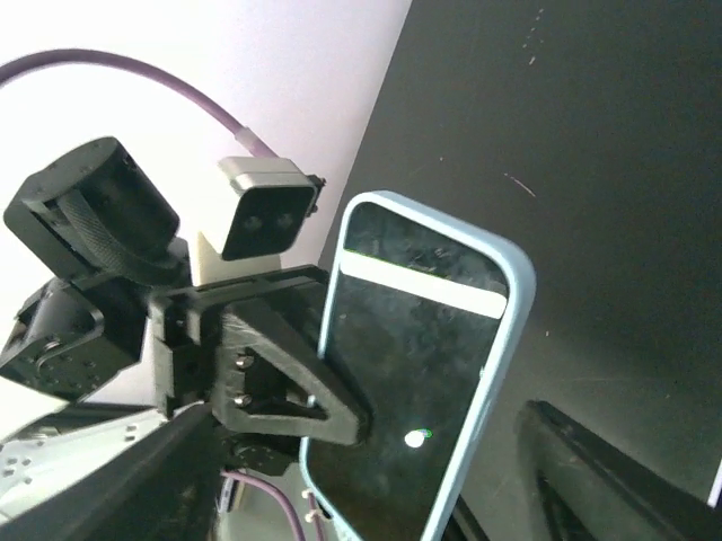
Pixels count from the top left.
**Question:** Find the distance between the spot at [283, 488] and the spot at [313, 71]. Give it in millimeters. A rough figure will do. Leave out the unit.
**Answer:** 572

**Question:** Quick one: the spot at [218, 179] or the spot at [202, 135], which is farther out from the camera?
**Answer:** spot at [202, 135]

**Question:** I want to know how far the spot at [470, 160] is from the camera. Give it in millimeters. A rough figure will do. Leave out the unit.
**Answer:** 387

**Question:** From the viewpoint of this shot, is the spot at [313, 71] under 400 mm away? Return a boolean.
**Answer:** false

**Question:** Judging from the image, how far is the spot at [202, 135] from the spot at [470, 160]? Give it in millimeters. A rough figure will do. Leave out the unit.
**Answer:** 380

